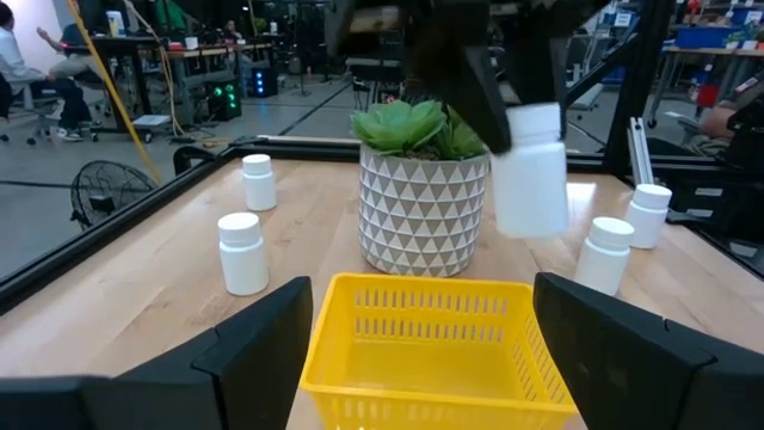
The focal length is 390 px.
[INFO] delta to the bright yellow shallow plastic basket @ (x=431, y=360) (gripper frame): 1.0 in to the right; 5.7 in down; 5.7 in forward
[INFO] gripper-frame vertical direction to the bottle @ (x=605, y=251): Down
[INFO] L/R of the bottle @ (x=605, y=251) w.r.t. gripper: Right
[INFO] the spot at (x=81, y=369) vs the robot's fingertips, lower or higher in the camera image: Lower
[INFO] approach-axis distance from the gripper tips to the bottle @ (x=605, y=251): 8.9 in
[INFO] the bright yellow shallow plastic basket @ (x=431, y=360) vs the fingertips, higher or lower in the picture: Lower
